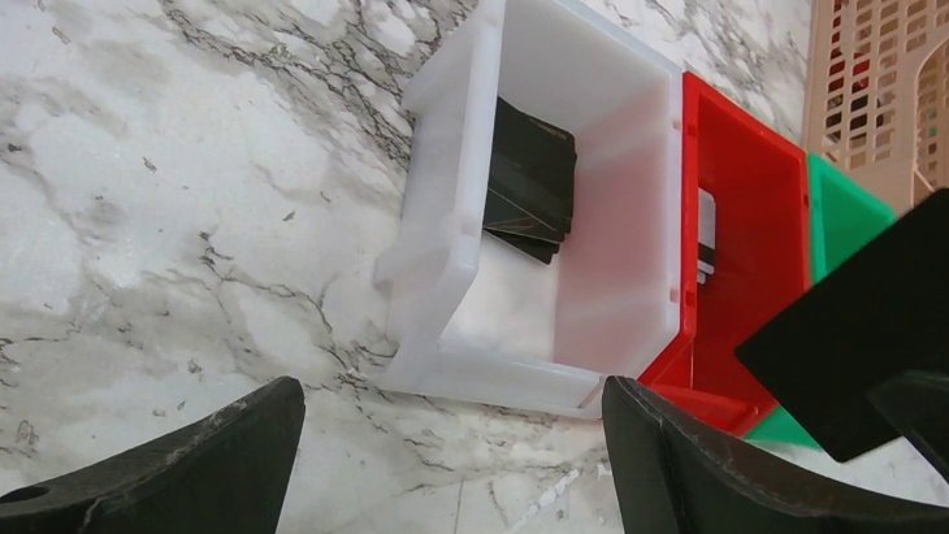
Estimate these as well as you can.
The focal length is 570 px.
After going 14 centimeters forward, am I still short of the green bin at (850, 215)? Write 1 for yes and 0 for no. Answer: 1
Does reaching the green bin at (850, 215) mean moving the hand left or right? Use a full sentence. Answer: From the hand's current position, the green bin at (850, 215) is to the right.
